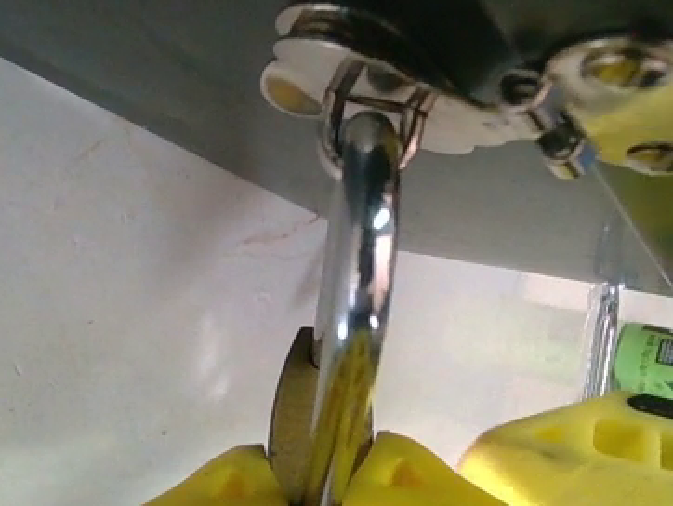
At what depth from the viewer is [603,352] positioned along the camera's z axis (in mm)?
408

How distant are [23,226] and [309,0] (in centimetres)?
5.9

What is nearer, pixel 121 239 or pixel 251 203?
pixel 121 239

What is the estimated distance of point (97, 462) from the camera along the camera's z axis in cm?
11.8

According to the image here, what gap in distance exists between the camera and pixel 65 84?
0.323 ft

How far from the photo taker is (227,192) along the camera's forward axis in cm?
13.3

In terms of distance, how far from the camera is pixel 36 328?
0.103 meters

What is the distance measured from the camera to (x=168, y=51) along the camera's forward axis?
7.8 centimetres

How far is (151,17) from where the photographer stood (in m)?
0.071

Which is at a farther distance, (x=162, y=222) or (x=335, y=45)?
(x=162, y=222)

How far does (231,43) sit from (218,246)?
66 millimetres

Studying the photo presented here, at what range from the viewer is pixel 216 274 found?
0.135m

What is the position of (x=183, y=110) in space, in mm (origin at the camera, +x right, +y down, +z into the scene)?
(-21, -20, 99)

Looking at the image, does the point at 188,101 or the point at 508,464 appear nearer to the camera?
the point at 188,101

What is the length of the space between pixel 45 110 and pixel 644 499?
13.5 centimetres

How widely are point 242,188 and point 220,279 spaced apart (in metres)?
0.017

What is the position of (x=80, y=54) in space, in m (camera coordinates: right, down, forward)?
(-0.031, -0.024, 0.086)
